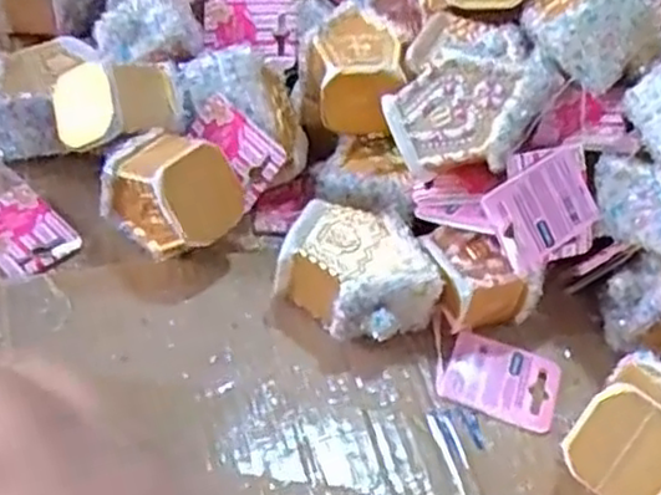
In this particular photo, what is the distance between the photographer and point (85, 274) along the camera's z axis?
488mm

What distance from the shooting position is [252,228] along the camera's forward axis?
1.707 feet

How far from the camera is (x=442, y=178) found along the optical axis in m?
0.486

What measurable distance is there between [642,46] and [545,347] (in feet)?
0.575

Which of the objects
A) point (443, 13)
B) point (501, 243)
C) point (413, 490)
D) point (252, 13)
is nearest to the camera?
point (413, 490)

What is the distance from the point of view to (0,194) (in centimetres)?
50.9

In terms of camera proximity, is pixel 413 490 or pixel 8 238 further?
pixel 8 238

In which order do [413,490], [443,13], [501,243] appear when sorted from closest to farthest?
[413,490], [501,243], [443,13]

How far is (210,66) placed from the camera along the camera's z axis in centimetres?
50.4

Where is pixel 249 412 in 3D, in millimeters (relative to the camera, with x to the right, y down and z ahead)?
(-41, 83, 433)

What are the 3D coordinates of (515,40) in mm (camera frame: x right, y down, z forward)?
(107, -119, 492)

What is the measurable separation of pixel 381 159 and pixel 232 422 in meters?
0.182

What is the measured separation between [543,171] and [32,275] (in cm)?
28.8

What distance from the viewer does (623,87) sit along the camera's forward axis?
47.3 cm

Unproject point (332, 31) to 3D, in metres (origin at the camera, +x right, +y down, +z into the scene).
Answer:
(0.002, -0.132, 0.524)

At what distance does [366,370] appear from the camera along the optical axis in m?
0.466

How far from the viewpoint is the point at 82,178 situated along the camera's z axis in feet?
1.730

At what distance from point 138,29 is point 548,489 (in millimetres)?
360

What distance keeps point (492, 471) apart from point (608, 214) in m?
0.152

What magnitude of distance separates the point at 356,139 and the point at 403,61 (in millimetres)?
56

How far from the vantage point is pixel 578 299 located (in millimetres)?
514

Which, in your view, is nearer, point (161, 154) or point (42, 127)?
point (161, 154)

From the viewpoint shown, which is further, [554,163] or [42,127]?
[42,127]
